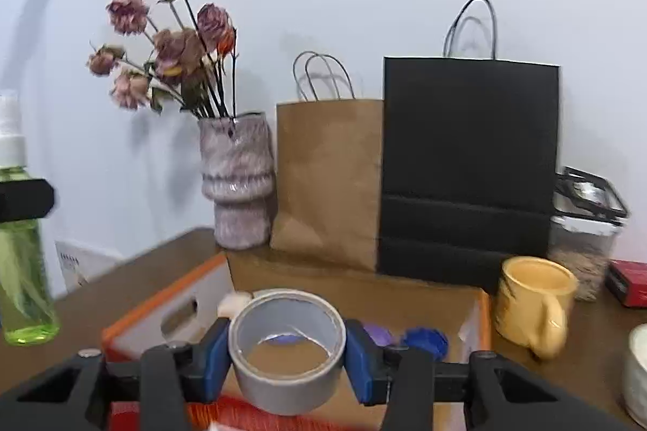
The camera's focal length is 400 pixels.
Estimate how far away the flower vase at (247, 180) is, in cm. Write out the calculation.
Real size ≈ 12.8 cm
Edges: (203, 183), (273, 179)
Apparent size = √((273 − 203)² + (183 − 179)²) = 70 px
Depth = focal length × real size ÷ apparent size = 400 × 12.8 ÷ 70 = 73.1 cm
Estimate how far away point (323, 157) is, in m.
0.66
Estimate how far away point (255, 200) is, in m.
0.73
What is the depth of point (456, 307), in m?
0.42
